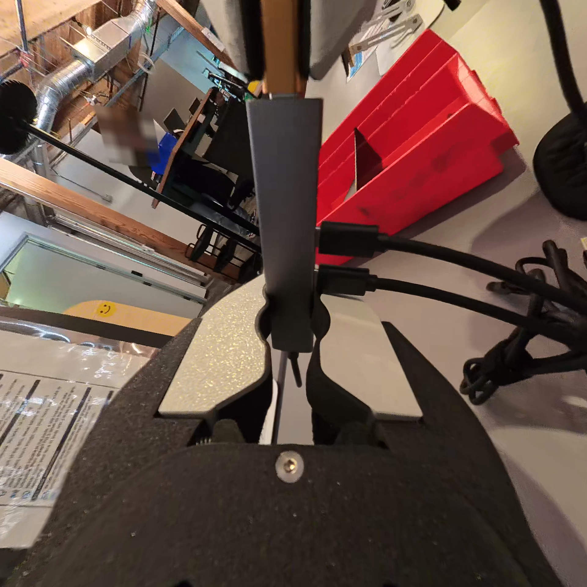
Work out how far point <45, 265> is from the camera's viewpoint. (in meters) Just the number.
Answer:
3.337
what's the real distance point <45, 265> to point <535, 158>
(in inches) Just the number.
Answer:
187.2
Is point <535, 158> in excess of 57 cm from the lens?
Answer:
no
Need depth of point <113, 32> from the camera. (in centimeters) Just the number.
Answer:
376.8
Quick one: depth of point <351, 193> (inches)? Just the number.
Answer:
19.0
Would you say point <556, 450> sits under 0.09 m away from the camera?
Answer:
no
